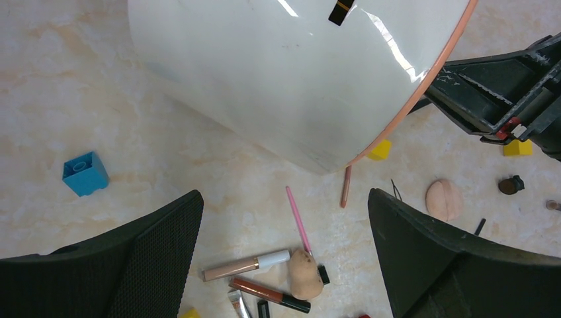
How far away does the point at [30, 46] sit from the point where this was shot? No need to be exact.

33 cm.

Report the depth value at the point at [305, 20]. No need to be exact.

15 cm.

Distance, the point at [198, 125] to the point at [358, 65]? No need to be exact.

25 cm.

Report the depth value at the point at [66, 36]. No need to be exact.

34 cm.

